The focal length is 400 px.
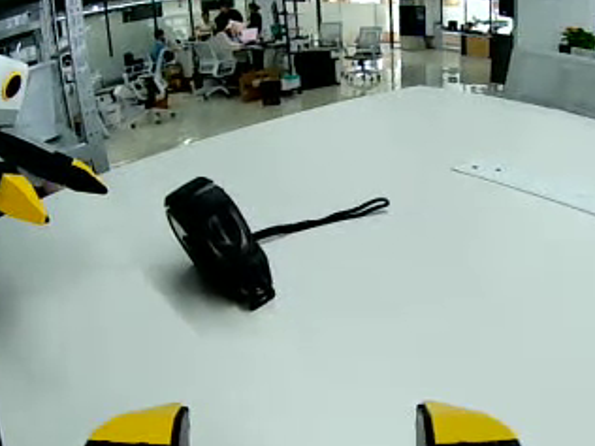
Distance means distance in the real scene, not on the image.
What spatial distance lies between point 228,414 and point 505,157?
0.54 meters

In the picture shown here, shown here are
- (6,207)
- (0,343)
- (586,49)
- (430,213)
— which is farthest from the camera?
(586,49)

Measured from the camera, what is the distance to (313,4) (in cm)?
535.3

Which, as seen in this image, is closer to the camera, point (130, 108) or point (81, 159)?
point (81, 159)

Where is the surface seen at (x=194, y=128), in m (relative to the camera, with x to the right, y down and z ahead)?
(-1.006, -0.920, 3.731)

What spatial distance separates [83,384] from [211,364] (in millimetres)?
96

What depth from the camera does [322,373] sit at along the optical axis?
0.787ft

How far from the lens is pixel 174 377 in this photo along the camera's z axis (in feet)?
0.80

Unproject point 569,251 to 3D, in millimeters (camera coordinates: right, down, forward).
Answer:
(265, 28, 322)

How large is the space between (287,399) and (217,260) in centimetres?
11.8

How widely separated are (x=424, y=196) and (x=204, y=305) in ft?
0.93

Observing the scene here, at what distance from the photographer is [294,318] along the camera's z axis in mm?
287

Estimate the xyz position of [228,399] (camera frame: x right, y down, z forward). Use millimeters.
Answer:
(-43, 109, 225)

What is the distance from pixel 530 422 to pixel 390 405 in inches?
3.39

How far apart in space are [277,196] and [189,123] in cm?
374.1

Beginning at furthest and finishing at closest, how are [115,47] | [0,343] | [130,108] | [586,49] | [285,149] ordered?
1. [115,47]
2. [130,108]
3. [586,49]
4. [285,149]
5. [0,343]

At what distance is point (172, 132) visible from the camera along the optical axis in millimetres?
3685

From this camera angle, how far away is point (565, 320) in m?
0.25

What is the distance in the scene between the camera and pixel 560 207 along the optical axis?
15.78 inches

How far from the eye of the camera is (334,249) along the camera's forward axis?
14.52 inches

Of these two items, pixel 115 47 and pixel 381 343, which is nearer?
pixel 381 343

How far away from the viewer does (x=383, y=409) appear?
8.24 inches

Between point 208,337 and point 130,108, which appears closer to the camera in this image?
point 208,337
